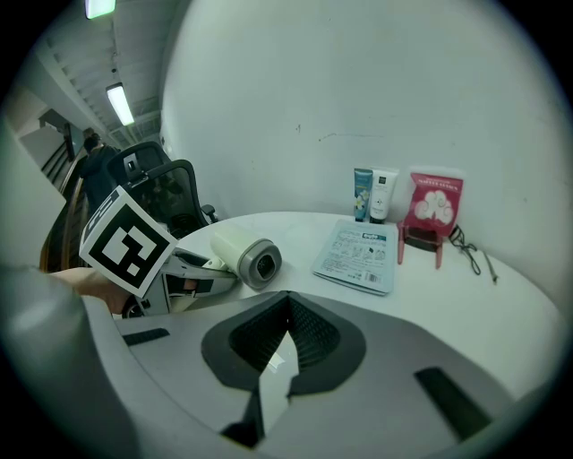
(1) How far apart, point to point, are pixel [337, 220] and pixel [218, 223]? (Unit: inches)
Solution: 14.0 in
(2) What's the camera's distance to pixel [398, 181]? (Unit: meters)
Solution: 0.206 m
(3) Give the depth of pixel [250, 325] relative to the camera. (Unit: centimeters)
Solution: 6.3 cm
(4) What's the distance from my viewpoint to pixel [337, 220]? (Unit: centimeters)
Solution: 29.6 cm
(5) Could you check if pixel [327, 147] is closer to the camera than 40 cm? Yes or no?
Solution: yes
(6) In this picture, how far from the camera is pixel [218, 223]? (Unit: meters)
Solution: 0.413 m
